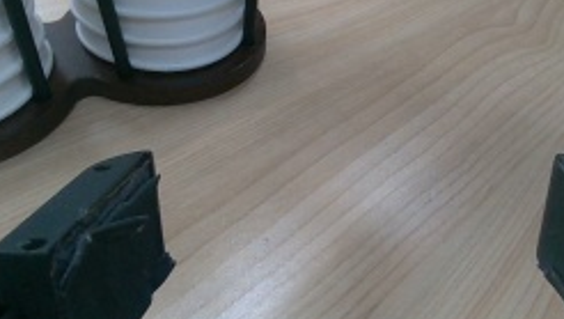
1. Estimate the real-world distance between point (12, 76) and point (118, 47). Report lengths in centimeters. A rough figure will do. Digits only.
4
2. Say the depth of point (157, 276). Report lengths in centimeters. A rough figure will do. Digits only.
10
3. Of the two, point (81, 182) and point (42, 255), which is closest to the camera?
point (42, 255)
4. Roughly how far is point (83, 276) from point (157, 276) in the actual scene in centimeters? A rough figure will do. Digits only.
3
